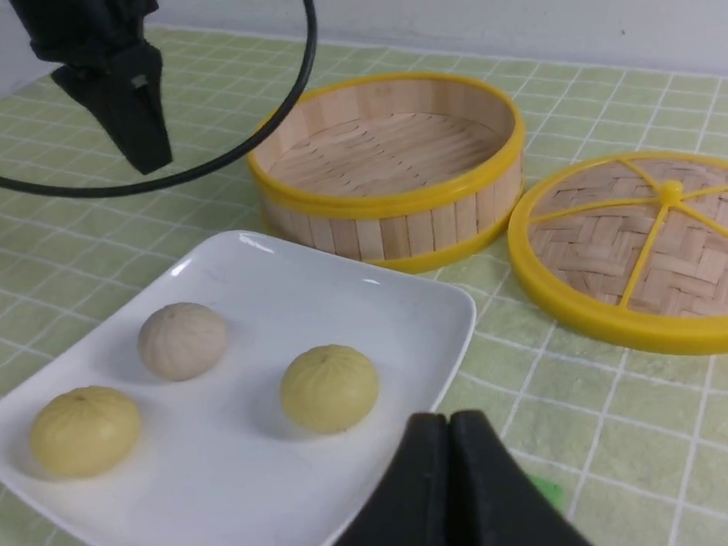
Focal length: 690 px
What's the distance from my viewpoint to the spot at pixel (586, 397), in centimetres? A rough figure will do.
around 40 centimetres
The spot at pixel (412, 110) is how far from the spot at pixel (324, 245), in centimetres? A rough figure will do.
around 21 centimetres
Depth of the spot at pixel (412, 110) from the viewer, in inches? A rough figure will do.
around 26 inches
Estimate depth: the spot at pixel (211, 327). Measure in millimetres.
around 439 millimetres
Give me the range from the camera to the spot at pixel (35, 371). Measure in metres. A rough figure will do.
around 0.48 metres
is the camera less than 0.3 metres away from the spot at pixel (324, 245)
no
